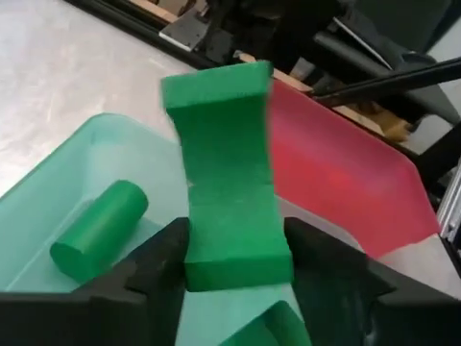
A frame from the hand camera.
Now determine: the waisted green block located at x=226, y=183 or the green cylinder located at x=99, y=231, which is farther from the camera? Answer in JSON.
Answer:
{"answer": "green cylinder"}
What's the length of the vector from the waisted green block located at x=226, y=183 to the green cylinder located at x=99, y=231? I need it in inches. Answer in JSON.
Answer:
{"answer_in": 3.9}
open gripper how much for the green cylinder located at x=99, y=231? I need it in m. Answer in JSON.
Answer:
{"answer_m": 0.031}
